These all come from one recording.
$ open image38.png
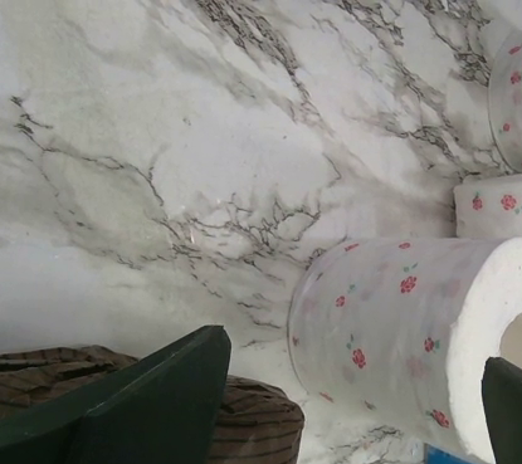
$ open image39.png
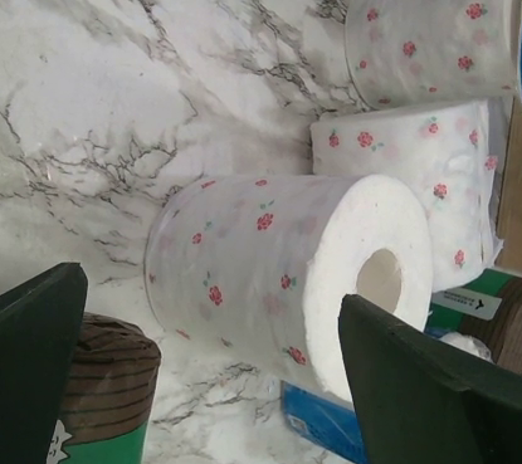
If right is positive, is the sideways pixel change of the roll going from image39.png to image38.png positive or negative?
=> Positive
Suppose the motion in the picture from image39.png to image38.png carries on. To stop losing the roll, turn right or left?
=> Right
